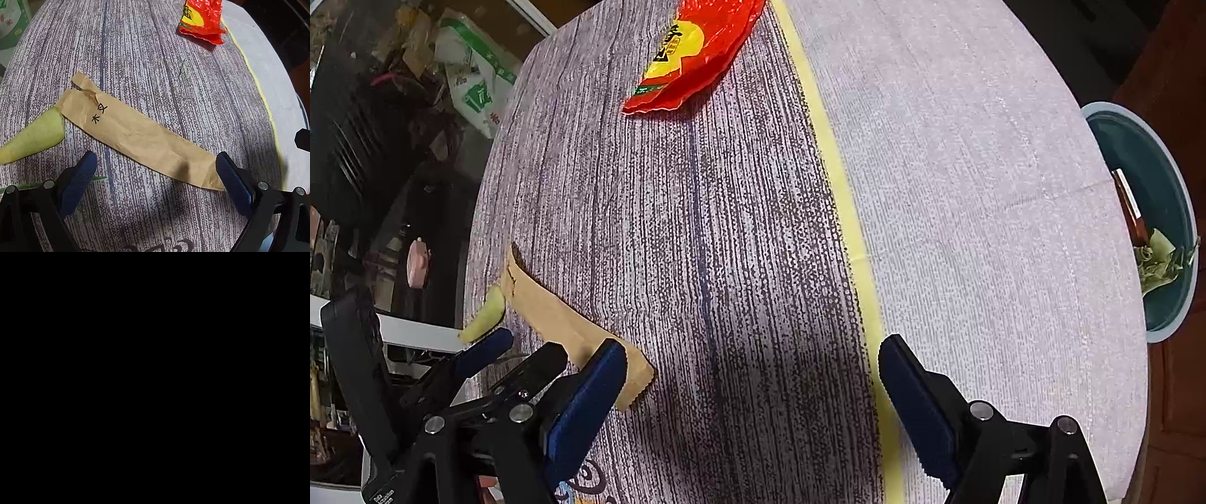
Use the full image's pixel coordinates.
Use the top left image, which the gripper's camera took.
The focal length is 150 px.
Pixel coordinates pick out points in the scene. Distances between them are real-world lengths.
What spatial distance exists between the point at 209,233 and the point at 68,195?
147 mm

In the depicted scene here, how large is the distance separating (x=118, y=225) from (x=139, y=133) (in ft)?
0.284

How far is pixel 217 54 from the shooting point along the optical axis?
21.0 centimetres

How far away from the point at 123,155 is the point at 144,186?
1.34 inches

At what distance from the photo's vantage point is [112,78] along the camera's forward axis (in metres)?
0.153

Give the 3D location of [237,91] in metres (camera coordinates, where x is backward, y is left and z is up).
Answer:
(-0.195, -0.118, 0.048)

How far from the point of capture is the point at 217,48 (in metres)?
0.215

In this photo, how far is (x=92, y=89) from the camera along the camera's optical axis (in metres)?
0.125

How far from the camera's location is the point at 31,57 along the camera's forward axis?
0.432 ft

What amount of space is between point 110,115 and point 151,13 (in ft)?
0.642

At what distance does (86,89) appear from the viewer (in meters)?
0.125

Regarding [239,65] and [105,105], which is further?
[239,65]

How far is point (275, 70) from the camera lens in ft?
0.856

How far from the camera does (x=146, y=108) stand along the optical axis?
0.500 ft

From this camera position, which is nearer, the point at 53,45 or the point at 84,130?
the point at 84,130

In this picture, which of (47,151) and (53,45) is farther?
(53,45)

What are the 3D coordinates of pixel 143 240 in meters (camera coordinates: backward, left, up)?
(-0.114, 0.011, -0.107)
